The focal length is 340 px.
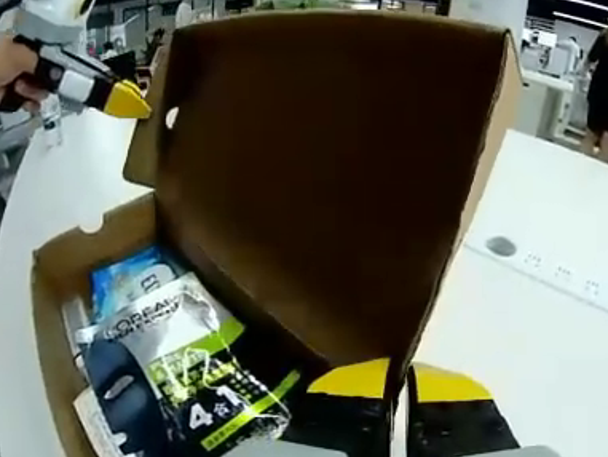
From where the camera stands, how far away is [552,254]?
0.342 metres

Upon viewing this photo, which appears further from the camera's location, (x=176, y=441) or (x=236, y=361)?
(x=236, y=361)

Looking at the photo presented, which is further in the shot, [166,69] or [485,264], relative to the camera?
[485,264]

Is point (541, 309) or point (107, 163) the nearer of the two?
point (541, 309)

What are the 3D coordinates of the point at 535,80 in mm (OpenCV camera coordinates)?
(1920, -1282, 2188)

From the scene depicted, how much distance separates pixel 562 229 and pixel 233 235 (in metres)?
0.448

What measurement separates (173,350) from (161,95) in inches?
8.50

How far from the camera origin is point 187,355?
0.201 m

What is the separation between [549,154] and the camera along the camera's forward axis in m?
0.642

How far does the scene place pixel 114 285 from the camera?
300mm

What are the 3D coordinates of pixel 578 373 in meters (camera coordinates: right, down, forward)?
(0.227, 0.138, 0.204)

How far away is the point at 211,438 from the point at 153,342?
0.265ft

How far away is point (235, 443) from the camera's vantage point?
150 mm

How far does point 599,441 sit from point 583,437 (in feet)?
0.053

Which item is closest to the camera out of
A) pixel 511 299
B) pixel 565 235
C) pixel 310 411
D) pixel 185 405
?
pixel 310 411

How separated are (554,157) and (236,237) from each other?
0.773 metres

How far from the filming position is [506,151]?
25.57 inches

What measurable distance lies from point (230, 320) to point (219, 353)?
29mm

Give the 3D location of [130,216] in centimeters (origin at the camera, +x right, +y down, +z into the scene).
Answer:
(-18.2, -0.8, 31.7)

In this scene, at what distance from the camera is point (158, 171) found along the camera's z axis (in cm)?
30.7

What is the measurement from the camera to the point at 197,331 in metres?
0.219

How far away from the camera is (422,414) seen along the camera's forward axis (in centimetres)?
7.6

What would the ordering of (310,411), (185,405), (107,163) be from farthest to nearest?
1. (107,163)
2. (185,405)
3. (310,411)
